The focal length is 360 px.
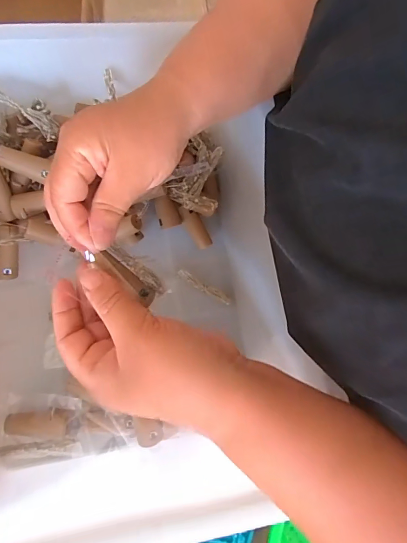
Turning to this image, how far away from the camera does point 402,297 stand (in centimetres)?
17.5

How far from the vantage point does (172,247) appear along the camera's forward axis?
36.6cm

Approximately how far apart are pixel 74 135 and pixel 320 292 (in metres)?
0.165

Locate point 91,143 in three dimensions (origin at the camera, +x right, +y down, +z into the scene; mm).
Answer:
(-66, -75, 198)

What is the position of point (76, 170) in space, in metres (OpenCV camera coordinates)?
(-0.076, -0.060, 0.201)

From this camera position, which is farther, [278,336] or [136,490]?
[278,336]

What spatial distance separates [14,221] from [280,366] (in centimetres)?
25.5

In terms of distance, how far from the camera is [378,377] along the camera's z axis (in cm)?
19.9

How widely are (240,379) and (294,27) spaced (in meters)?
0.224

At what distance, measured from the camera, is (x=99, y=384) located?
0.680 ft

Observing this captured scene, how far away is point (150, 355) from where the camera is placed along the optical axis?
19.6 cm

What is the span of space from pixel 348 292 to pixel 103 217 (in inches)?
5.72

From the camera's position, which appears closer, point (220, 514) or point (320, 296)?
point (320, 296)

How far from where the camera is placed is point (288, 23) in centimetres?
23.3

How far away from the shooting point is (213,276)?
373 mm

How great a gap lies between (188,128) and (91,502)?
0.858ft

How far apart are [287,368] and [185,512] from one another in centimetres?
12.1

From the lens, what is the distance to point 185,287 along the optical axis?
36.8cm

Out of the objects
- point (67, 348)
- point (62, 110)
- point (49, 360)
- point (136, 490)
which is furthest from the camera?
point (62, 110)

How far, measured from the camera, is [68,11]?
57.6 cm

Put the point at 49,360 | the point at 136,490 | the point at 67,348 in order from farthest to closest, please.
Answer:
the point at 49,360 → the point at 136,490 → the point at 67,348

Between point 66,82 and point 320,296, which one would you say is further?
point 66,82

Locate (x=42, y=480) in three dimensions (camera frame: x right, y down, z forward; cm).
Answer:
(-13.1, 16.7, 28.5)
